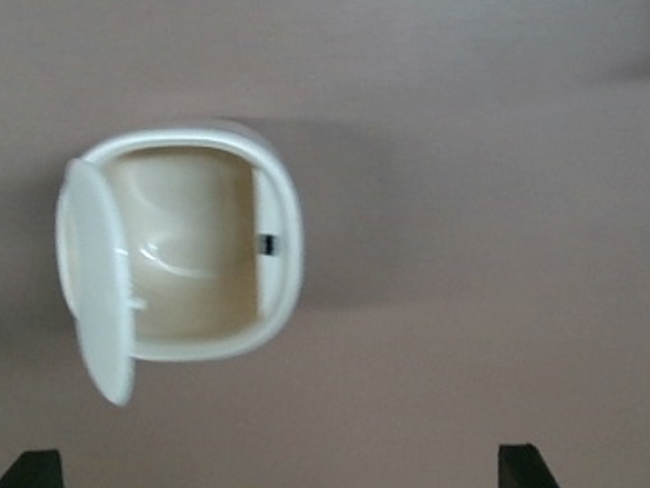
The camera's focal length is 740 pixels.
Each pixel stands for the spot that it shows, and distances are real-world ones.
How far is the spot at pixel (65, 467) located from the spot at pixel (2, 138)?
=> approx. 25.6 cm
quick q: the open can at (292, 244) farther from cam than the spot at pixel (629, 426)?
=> no
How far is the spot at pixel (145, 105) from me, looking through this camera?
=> approx. 51.1 cm
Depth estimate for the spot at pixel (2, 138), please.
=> approx. 51.1 cm
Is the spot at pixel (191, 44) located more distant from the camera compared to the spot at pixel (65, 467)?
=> no
